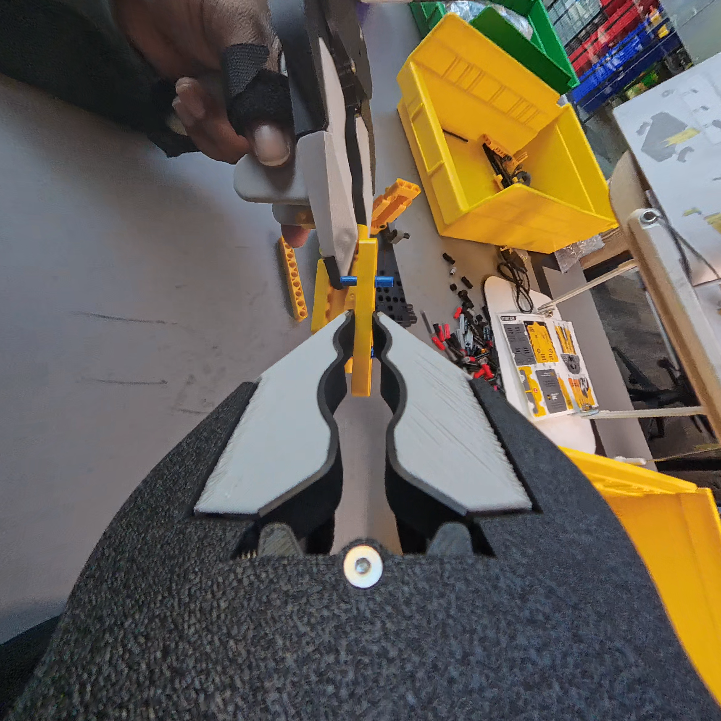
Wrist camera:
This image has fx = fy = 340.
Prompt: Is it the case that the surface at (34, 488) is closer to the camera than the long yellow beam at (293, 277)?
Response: Yes.

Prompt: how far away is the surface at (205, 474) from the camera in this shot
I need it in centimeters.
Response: 7.1 centimeters.

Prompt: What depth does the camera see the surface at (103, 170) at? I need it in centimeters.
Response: 21.1 centimeters.

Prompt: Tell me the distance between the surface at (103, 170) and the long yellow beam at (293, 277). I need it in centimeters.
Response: 13.1 centimeters.

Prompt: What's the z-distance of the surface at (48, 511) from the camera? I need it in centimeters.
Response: 15.8 centimeters.

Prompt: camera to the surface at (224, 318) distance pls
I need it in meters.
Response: 0.226 meters.

